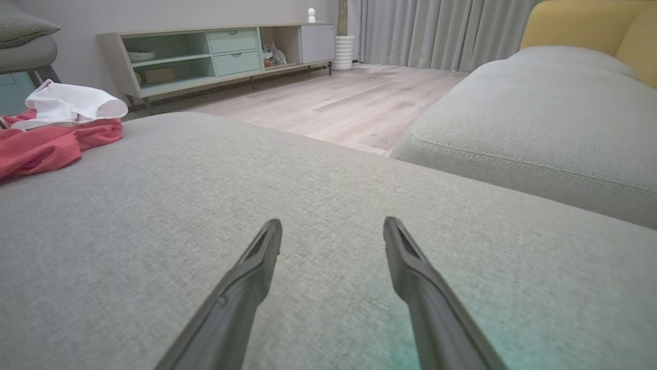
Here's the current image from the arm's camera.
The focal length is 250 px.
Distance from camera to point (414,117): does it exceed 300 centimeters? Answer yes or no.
no

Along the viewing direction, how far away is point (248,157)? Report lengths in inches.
around 9.8 inches

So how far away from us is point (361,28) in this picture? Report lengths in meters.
around 3.373 meters

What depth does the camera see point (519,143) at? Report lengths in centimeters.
around 35.0 centimeters

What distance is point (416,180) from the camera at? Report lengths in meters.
around 0.212 meters

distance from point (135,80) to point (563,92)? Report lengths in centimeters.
around 199.6 centimeters

